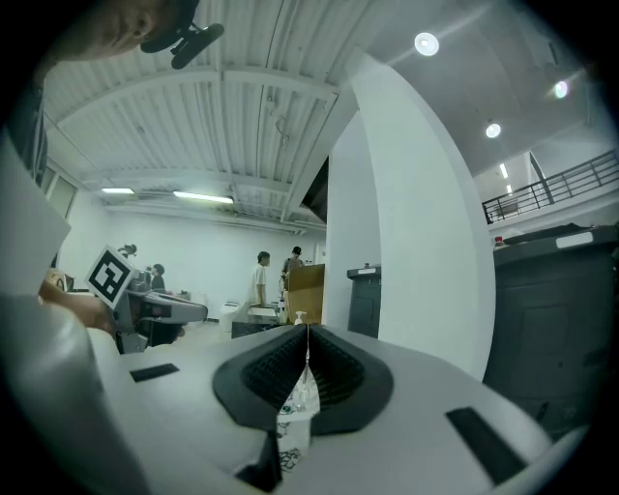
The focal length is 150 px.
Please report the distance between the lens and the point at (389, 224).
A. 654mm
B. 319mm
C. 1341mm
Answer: B
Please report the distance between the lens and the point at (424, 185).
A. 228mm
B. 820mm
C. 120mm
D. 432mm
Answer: A
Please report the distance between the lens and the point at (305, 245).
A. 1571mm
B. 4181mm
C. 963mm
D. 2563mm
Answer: B
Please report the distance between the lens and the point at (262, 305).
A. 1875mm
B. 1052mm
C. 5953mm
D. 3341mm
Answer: A
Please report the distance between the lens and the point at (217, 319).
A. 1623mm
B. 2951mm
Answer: B
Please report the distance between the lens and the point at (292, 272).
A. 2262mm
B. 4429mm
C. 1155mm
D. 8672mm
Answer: C
